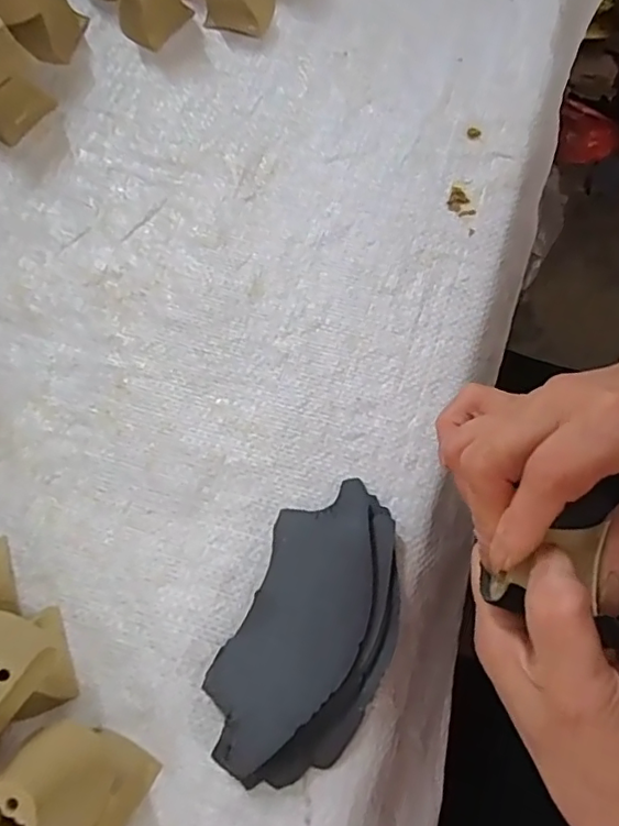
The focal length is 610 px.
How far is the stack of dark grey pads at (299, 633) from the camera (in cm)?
28.5
